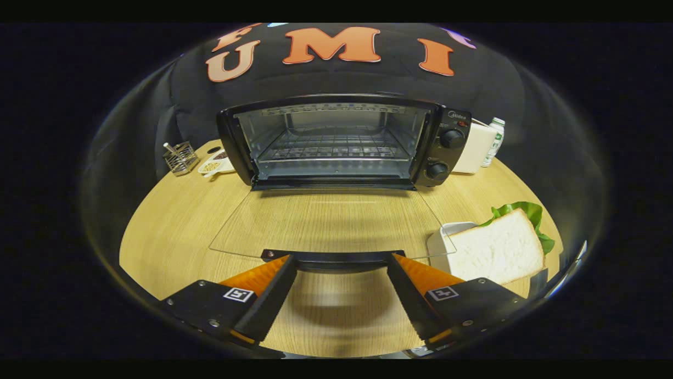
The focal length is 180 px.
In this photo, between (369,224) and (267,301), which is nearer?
(267,301)

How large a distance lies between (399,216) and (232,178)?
40.8 centimetres

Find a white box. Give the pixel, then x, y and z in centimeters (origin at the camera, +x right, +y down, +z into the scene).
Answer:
(475, 149), at (31.0, -11.0, 30.6)

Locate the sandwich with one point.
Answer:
[499,246]

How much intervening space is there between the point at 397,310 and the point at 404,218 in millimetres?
168

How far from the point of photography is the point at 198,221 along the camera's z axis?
0.293 m

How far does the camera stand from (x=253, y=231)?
268 mm

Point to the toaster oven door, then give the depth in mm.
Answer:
(330, 221), 280 mm

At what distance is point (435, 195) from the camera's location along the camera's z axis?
12.58 inches

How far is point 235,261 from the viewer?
0.223 metres

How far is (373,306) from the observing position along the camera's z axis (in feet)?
0.531

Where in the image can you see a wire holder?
(180, 156)

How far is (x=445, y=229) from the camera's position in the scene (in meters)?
0.204

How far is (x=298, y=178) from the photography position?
32.0 centimetres

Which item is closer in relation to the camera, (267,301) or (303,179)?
(267,301)

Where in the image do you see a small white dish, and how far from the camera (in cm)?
(214,165), 46.6 cm

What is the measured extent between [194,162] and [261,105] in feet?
1.710

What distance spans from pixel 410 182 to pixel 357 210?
10.8cm

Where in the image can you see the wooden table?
(168, 229)

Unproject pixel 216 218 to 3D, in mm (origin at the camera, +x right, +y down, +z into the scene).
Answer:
(-242, 63, 297)

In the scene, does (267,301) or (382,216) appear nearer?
(267,301)

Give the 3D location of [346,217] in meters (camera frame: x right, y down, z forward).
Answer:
(0.015, 0.051, 0.285)

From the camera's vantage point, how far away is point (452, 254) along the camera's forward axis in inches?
6.45
